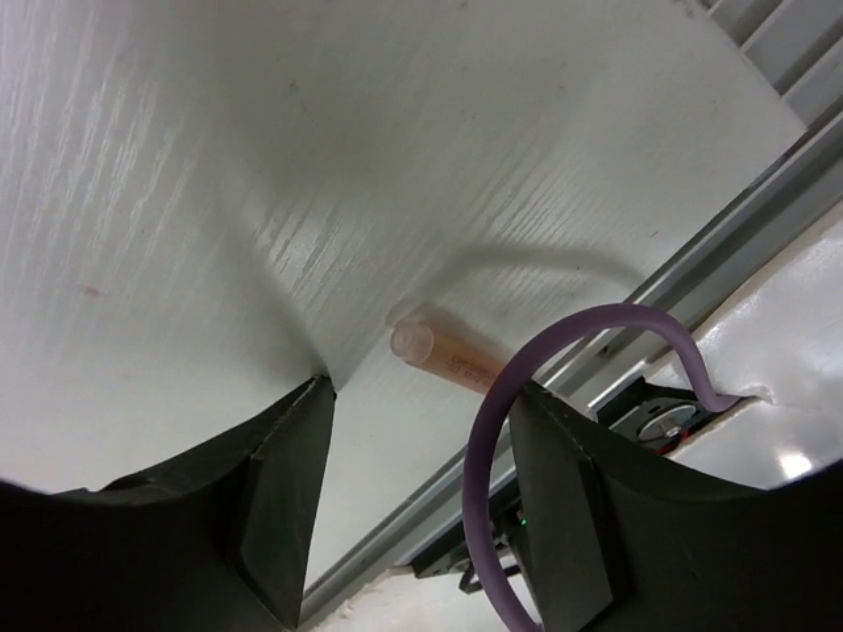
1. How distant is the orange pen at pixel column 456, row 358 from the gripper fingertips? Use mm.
around 14 millimeters
